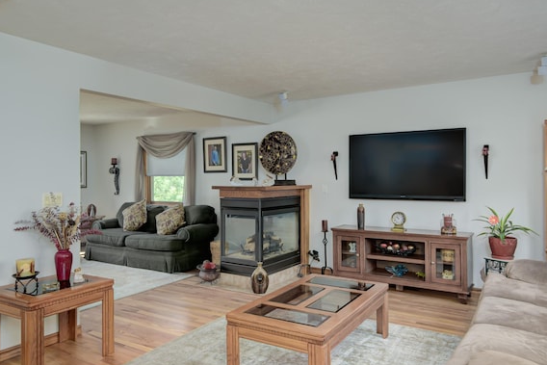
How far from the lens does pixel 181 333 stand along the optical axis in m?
3.50

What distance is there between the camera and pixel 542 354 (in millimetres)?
2012

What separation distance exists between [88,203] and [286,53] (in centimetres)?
631

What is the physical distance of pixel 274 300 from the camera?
2955 mm

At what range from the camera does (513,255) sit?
434 centimetres

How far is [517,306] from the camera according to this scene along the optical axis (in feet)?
8.97

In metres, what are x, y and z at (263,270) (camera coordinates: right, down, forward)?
(-0.12, 1.00, 4.68)

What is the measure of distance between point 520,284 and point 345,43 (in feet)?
7.74

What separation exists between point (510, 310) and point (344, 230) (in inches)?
97.8

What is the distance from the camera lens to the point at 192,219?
251 inches

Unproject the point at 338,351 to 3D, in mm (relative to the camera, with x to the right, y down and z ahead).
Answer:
(488, 1276, 3100)

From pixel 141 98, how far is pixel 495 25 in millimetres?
3122

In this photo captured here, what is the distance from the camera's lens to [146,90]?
13.5ft

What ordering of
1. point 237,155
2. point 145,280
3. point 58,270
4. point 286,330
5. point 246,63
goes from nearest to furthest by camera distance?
point 286,330 → point 58,270 → point 246,63 → point 145,280 → point 237,155

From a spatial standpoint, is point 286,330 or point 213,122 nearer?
point 286,330

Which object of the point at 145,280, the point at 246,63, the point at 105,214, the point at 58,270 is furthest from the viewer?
the point at 105,214

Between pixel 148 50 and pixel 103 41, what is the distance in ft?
1.22

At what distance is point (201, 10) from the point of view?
264cm

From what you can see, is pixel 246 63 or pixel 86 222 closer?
pixel 246 63

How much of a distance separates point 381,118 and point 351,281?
2.52m

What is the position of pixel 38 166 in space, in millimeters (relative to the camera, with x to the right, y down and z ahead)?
(-1873, -131, 3201)

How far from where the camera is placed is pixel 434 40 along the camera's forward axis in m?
3.32

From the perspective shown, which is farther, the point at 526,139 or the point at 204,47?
the point at 526,139
